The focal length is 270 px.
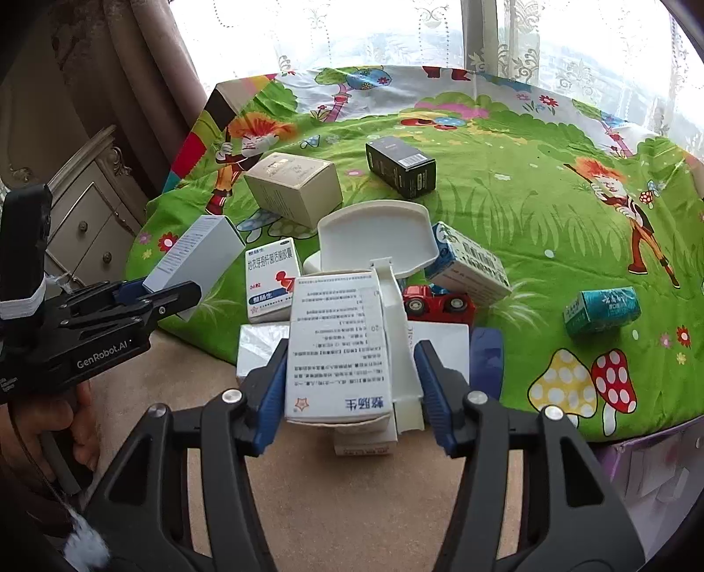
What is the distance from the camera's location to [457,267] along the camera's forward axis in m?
0.142

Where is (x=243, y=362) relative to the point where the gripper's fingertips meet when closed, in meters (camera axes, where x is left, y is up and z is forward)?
(0.062, -0.012, 0.004)

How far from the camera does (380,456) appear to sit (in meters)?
0.114

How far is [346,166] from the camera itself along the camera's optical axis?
13.20 inches

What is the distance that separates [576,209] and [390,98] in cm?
40.9

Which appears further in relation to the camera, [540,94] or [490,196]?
[540,94]

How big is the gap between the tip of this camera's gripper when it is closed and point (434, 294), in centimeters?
6.3

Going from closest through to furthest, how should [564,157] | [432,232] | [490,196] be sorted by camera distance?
[432,232]
[490,196]
[564,157]

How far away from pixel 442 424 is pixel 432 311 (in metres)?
0.093

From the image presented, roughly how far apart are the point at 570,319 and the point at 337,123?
0.468 meters

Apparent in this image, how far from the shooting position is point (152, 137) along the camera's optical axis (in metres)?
0.450

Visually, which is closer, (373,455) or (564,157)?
(373,455)

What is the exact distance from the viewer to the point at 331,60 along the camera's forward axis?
0.503m

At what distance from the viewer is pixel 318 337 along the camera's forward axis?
105 mm

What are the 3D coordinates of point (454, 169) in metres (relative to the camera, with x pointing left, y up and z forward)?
(-0.121, 0.129, 0.303)

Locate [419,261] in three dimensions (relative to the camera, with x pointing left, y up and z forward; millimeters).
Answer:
(-34, 7, 144)

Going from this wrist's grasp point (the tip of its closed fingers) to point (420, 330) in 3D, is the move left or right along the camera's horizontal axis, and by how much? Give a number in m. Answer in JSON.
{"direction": "right", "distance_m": 0.033}

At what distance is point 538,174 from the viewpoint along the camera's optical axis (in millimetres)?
281

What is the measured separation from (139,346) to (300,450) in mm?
102

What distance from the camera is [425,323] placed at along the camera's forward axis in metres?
0.143

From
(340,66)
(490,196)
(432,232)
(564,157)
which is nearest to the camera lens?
(432,232)

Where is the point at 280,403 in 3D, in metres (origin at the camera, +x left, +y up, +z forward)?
(0.027, -0.046, 0.086)

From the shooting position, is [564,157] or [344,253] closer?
[344,253]

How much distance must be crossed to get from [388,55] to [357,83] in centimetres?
11.6

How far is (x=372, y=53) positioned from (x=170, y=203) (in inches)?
21.13

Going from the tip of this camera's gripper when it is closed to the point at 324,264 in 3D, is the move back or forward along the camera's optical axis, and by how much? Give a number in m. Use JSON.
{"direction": "forward", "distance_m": 0.031}

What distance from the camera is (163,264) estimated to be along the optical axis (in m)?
0.172
